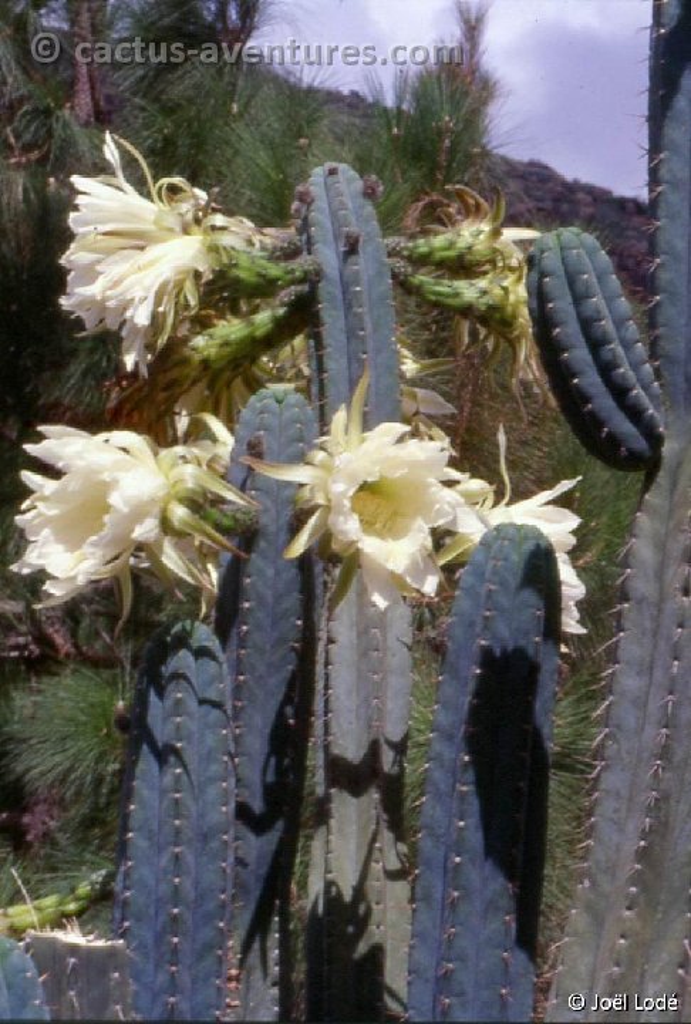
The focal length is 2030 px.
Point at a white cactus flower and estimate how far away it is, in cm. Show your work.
Location: (144, 255)
Edge pixels: (124, 360), (169, 178)
Apparent size = sqrt((169 - 124)**2 + (360 - 178)**2) = 187 px
Physical size ~ 16.0 cm
Depth = focal length * physical size / apparent size = 2030 * 16.0 / 187 = 173.7 cm
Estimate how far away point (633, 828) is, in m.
1.610
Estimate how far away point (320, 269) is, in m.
1.758
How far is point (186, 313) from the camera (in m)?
1.732
